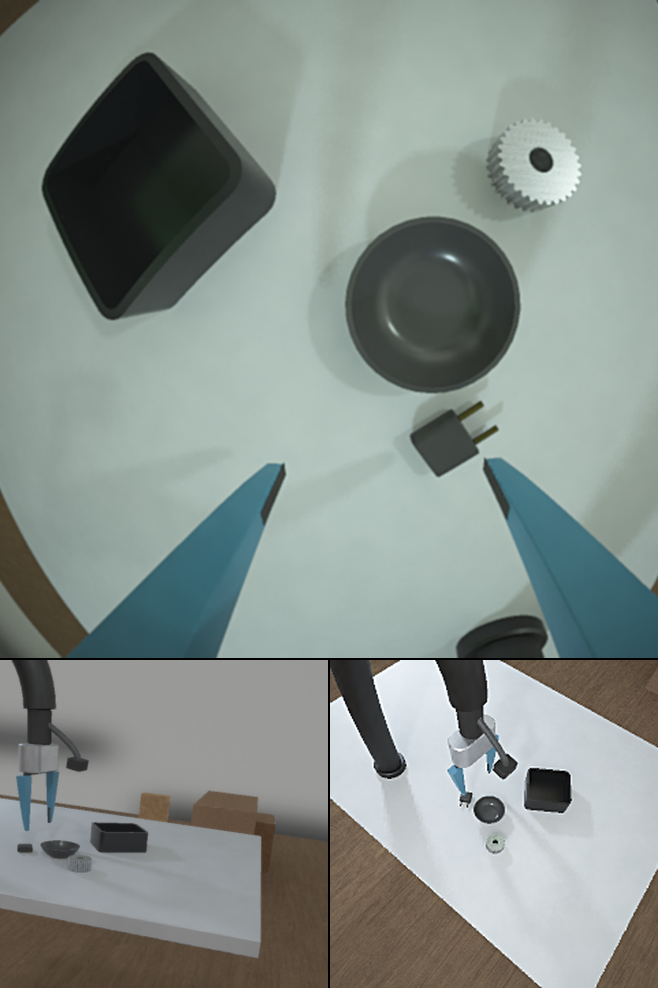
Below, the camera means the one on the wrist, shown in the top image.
**From the camera's point of view, is the point at (589, 74) more than 35 cm away?
a: No
b: Yes**
a: No

**Depth of the bin seen at (151, 190) from the viewer?
a: 20.0 cm
b: 10.5 cm**
a: 20.0 cm

**What distance is the charger seen at (449, 440) from the camera at?
a: 149.6 cm
b: 18.2 cm
c: 74.1 cm
d: 36.7 cm**
b: 18.2 cm

**Are the camera and the bowl seen at (432, 304) separated by more than 23 cm?
a: Yes
b: No**
b: No

**What distance is the gear seen at (543, 157) from the camera at?
a: 14.9 cm
b: 29.6 cm
c: 3.8 cm
d: 7.5 cm**
a: 14.9 cm

**Guess how far the point at (229, 270) is from the lens.
a: 14.3 cm
b: 10.2 cm
c: 20.1 cm
d: 7.3 cm**
c: 20.1 cm

**Depth reading at the point at (504, 283)?
a: 37.2 cm
b: 15.9 cm
c: 24.3 cm**
b: 15.9 cm

